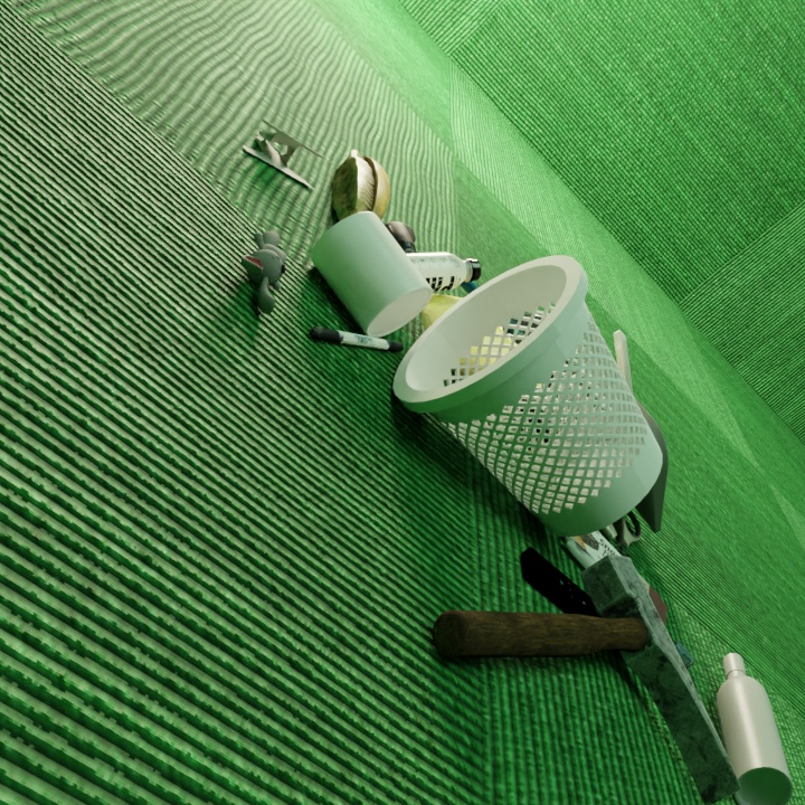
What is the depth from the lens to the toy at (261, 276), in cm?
81.9
